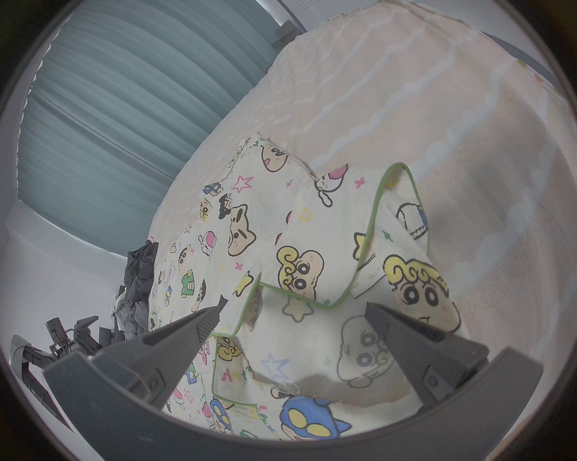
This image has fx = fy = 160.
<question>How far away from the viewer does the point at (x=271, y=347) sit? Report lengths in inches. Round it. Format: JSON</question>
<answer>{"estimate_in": 4}</answer>
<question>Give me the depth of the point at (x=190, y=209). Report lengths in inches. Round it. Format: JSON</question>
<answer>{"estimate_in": 15}</answer>
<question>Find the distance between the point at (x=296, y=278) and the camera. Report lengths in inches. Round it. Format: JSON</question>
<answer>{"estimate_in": 5}</answer>
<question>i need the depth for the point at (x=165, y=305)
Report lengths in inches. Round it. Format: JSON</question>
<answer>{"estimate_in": 11}</answer>
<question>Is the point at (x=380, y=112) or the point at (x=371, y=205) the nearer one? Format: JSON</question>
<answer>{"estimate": "point at (x=371, y=205)"}</answer>
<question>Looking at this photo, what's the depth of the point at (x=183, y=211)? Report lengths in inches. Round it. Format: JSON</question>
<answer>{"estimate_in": 17}</answer>
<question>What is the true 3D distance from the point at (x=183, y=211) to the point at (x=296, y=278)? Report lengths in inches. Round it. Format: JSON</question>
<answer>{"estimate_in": 19}</answer>
